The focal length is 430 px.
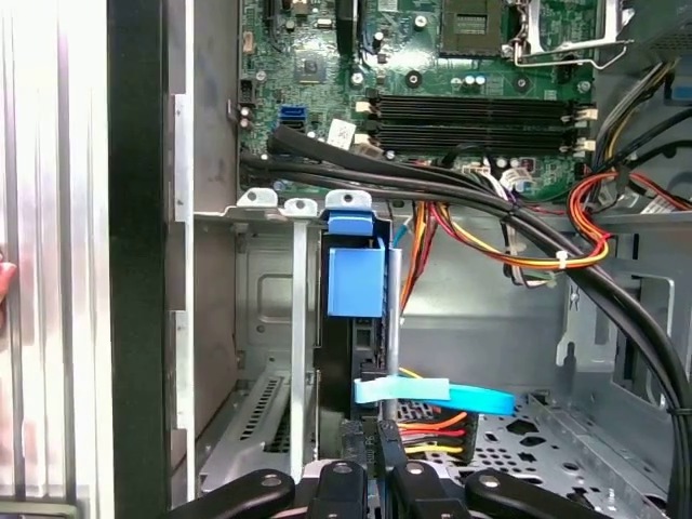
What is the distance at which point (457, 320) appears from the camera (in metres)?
0.325

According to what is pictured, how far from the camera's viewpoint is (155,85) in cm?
14.2

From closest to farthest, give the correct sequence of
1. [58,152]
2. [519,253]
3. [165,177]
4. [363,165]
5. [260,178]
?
[165,177] < [363,165] < [519,253] < [260,178] < [58,152]

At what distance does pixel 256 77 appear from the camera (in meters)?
0.292

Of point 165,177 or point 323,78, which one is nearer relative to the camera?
point 165,177

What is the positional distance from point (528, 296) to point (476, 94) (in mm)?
153

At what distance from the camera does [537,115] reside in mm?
291

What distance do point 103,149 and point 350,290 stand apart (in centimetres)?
25.8

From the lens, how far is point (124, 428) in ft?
0.493

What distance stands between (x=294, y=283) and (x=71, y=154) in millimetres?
256

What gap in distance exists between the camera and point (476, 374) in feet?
1.075

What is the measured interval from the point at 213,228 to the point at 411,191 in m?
0.119

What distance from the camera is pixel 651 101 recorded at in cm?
29.9

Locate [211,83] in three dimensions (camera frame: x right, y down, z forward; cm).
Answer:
(-7.7, -10.4, 24.4)

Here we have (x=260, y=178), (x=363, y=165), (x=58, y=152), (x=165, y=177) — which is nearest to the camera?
(x=165, y=177)

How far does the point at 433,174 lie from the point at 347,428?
143 mm

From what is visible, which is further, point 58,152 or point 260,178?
point 58,152

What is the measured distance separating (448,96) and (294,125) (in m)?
0.107

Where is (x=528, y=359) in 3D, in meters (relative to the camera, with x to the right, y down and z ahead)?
(0.140, 0.073, 0.327)

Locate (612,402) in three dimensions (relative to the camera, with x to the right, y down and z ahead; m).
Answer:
(0.169, 0.088, 0.269)

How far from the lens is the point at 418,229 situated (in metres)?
0.246

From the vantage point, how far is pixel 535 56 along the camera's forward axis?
290 millimetres

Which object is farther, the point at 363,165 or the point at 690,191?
the point at 690,191
